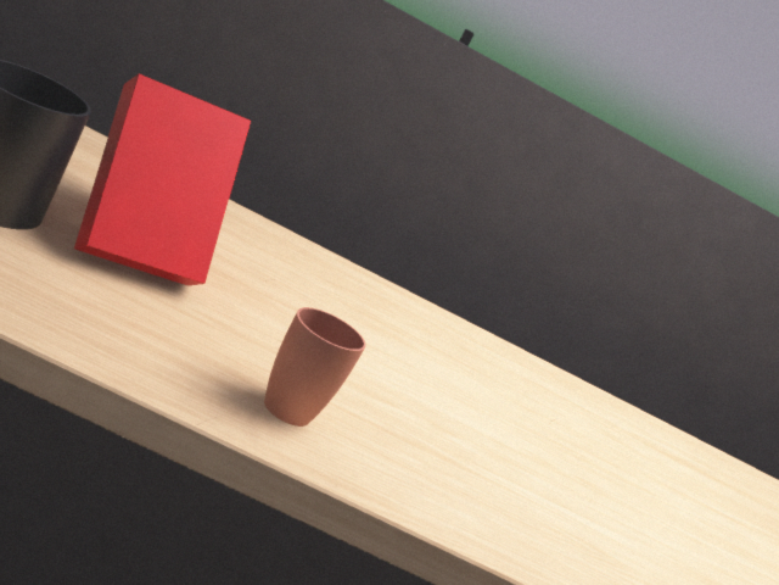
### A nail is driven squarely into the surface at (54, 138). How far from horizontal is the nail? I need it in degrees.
0 deg.

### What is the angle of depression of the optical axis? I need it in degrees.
17 deg.

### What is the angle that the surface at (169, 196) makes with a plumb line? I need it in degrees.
31 deg.

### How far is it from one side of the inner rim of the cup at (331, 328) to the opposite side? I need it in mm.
52mm.

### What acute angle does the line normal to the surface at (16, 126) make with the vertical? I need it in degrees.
90 deg.

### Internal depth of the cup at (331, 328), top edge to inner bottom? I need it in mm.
66mm.

